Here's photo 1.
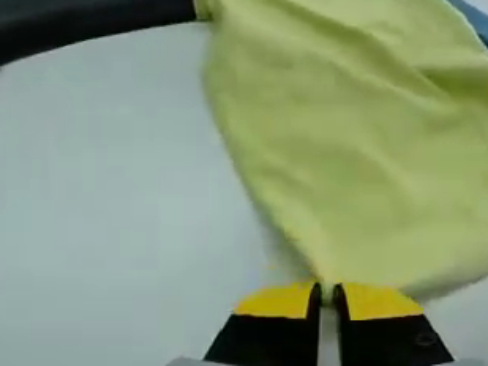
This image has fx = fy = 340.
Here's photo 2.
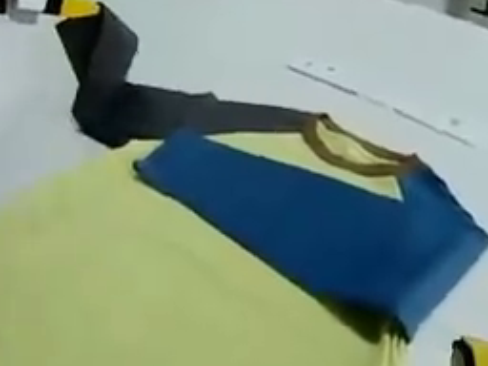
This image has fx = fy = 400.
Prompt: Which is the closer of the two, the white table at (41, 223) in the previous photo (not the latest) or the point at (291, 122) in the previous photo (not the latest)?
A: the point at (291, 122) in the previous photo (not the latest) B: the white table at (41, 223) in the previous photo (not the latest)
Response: B

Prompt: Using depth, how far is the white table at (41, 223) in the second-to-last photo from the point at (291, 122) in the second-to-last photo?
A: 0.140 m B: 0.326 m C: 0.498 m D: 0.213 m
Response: A

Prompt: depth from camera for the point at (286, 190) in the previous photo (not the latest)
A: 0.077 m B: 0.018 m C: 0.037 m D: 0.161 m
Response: D

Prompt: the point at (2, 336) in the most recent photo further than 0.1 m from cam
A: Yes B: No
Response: A

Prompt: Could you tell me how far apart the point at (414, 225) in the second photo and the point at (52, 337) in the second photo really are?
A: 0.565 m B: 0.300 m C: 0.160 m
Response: B

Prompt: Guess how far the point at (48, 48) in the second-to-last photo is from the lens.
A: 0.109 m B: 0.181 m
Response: B

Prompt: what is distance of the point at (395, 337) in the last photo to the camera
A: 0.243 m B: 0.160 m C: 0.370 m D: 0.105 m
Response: A

